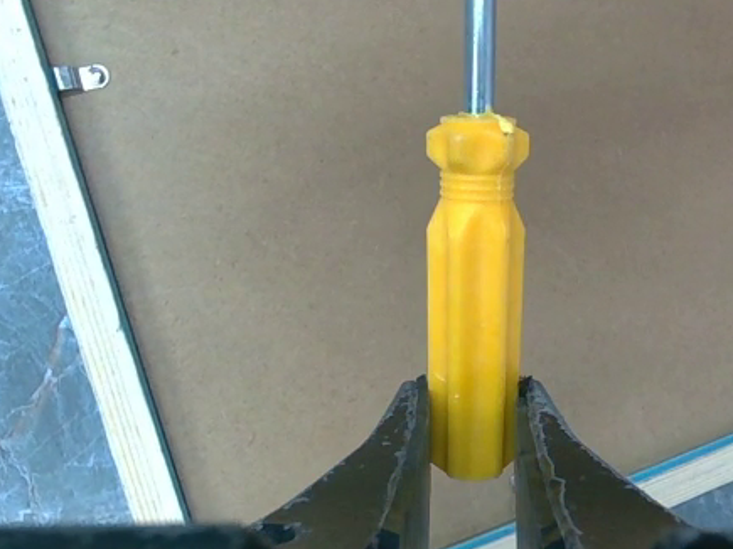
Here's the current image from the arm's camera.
Looking at point (31, 108) and point (462, 127), the one further back is point (31, 108).
Point (22, 37) appears at a camera distance of 0.25m.
The distance from the camera to point (182, 113) is 0.27m.
